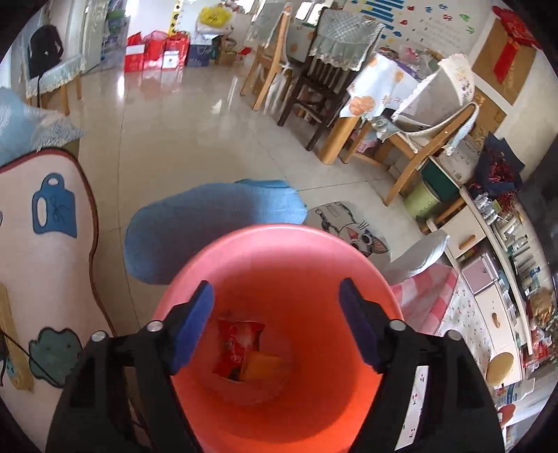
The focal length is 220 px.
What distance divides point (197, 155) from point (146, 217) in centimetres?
93.2

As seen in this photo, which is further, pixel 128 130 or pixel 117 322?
pixel 128 130

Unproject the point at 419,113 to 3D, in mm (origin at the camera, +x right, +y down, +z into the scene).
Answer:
(827, -661, 896)

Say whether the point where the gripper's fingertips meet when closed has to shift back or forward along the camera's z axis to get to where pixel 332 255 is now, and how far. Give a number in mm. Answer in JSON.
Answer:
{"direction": "forward", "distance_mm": 74}

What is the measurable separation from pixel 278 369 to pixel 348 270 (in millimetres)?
201

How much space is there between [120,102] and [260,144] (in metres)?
1.244

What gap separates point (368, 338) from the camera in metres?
0.071

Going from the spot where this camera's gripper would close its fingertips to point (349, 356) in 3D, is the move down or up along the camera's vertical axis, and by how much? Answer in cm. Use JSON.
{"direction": "down", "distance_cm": 11.5}

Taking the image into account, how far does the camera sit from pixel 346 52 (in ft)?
2.494

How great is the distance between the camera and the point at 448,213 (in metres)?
1.067

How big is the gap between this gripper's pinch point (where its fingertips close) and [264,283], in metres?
0.111

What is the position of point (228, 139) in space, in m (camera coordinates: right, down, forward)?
(-0.279, -0.524, 1.172)

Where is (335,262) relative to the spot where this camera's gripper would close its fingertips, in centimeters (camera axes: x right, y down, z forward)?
(6.0, 0.0, 7.6)

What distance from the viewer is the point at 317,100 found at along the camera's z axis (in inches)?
56.41

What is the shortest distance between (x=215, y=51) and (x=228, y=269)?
3074 mm

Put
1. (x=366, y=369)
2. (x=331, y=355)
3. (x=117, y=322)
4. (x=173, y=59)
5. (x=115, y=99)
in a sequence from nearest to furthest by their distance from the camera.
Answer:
(x=366, y=369) < (x=331, y=355) < (x=117, y=322) < (x=115, y=99) < (x=173, y=59)

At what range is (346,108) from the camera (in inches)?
38.30

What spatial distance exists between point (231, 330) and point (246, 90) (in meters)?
1.944

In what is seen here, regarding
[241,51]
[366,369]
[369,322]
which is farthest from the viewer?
[241,51]

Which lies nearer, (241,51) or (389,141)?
(389,141)

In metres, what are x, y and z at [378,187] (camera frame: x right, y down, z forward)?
(0.735, -0.285, 1.380)

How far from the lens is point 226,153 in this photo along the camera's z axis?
3.554 ft

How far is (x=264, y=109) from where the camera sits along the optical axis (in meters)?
1.547

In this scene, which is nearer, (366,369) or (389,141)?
(366,369)

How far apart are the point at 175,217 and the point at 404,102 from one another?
1.133m

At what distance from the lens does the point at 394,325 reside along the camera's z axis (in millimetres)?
68

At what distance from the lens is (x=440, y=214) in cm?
114.7
